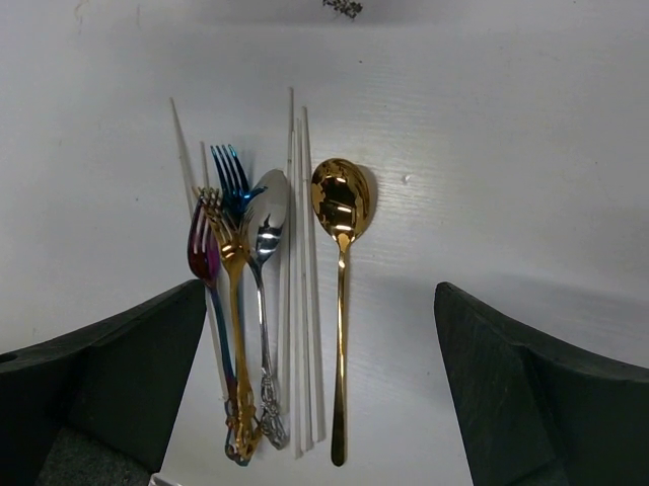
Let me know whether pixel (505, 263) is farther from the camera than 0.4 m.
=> Nope.
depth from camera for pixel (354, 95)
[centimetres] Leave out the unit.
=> 25.9
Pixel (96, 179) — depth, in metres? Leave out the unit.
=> 0.342
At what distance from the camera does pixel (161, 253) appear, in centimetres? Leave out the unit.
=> 32.1
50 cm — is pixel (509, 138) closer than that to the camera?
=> Yep.
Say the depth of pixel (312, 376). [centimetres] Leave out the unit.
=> 28.0
